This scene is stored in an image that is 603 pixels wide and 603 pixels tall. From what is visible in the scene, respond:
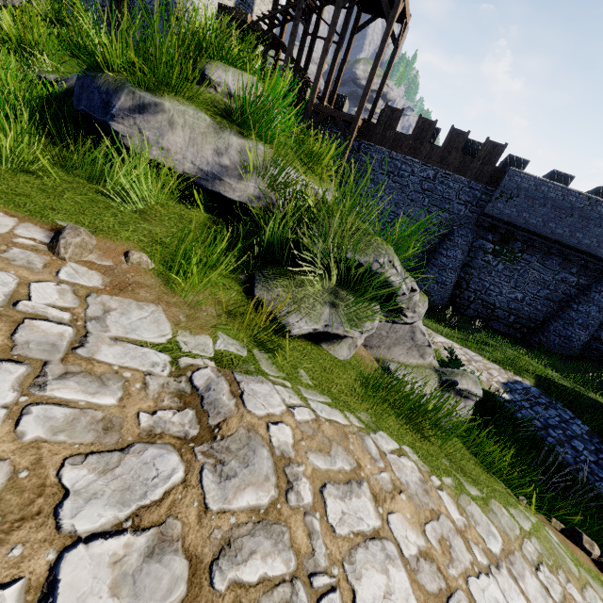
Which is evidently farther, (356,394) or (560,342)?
(560,342)

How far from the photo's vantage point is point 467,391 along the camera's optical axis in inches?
188

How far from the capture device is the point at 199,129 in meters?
3.47

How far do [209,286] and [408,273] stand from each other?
234cm

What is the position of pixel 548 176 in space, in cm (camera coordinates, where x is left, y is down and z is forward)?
(-1600, -807, 1950)

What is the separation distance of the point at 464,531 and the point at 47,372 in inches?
108

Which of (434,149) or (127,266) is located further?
(434,149)

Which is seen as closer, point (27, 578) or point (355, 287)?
point (27, 578)

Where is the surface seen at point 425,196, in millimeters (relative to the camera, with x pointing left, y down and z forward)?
(-7776, -6593, 18922)

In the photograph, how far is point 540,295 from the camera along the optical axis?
1884 centimetres

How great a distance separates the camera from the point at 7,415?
124 cm

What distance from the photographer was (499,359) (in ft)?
39.8

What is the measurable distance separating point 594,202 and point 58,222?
22.5 metres

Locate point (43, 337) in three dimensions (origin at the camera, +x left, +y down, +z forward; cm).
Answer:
(136, 19, 159)

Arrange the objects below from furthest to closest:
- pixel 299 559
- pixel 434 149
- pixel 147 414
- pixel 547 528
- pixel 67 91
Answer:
pixel 434 149 > pixel 67 91 > pixel 547 528 > pixel 147 414 > pixel 299 559

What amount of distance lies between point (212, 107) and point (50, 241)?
8.68 feet

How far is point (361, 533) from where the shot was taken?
156 cm

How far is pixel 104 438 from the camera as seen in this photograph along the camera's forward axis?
138 centimetres

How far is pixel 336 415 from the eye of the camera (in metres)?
2.30

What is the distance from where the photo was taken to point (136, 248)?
8.57ft

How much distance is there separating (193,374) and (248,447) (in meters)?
0.61

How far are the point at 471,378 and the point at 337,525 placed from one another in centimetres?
419

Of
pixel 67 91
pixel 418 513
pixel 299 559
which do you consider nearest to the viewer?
pixel 299 559
